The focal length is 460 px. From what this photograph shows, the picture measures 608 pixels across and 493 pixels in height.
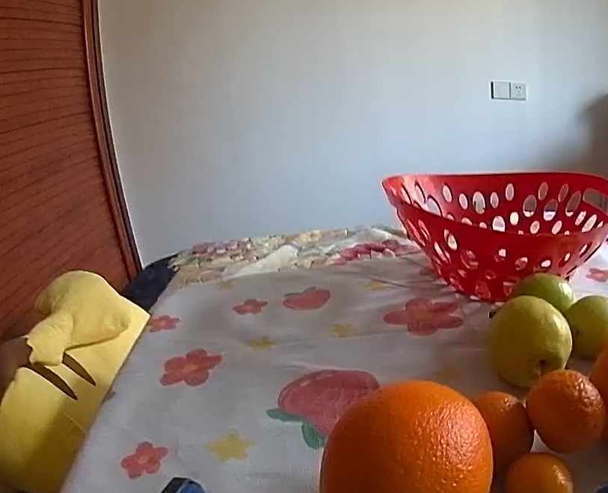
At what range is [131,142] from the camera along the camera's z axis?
2.17 m

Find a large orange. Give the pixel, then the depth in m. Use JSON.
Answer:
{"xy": [405, 473], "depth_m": 0.156}

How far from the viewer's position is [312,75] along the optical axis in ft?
6.62

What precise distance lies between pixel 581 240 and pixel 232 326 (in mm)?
323

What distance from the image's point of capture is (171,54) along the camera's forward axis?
2.01 meters

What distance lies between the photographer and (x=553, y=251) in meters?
0.33

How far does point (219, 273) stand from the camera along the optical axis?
4.047ft

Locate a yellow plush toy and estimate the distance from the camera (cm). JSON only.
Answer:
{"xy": [41, 379], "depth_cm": 49.0}

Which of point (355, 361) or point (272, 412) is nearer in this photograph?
point (272, 412)

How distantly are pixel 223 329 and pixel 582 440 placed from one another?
32.9cm

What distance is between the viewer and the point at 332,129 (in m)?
2.10

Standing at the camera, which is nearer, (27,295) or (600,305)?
(600,305)

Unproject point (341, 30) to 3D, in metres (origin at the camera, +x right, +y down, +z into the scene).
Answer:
(0.119, -0.992, 1.935)

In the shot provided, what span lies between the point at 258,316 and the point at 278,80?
5.901ft

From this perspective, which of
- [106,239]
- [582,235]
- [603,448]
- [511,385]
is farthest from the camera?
[106,239]

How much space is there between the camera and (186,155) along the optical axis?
2186 millimetres

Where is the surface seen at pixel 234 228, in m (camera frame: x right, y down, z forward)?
(-0.349, -0.095, 2.300)

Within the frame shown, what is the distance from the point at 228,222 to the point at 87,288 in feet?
5.42

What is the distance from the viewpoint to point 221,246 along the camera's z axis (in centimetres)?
144.4
